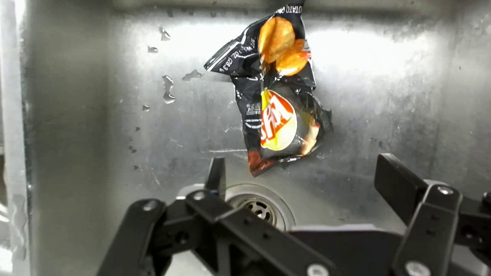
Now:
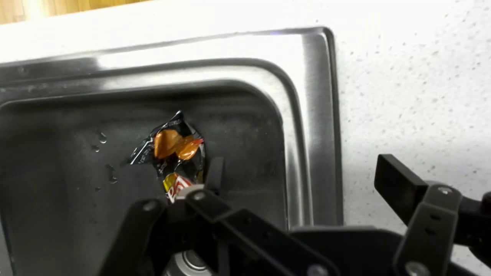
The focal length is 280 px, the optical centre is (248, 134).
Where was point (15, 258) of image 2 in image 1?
[32, 168]
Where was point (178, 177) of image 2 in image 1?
[273, 97]
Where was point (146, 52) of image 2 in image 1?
out of view
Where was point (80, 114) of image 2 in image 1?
out of view
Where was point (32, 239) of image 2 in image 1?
[56, 149]
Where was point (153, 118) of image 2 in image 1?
[246, 15]
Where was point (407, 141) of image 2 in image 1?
out of view
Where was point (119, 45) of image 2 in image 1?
out of view
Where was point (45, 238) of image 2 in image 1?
[72, 153]
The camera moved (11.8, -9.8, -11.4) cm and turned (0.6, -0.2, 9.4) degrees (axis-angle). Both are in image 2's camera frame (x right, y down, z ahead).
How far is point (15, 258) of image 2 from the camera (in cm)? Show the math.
In image 1: (32, 168)
Lens distortion: small
Without the rotation = (32, 168) rotated by (-0.6, 0.2, -9.4) degrees = (42, 206)
Shift in y = 206 - 258 = -52 px
Pixels from centre = 206 - 134 = 72 px
Depth = (focal length · move down - pixels from centre · move ahead) / shift = (280 · (-9.8) - 72 · (-11.4)) / (-52) = (-2744 - (-820.8)) / (-52) = -1923.2 / (-52) = 37.0 cm
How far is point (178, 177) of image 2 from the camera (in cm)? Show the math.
In image 1: (273, 97)
Lens distortion: small
Without the rotation = (273, 97) rotated by (-0.6, 0.2, -9.4) degrees = (268, 96)
Shift in x = 268 - 178 = 90 px
Pixels from centre = 268 - 248 = 20 px
Depth = (focal length · move right - pixels from centre · move ahead) / shift = (280 · 11.8 - 20 · (-11.4)) / 90 = (3304 - (-228)) / 90 = 3532 / 90 = 39.2 cm
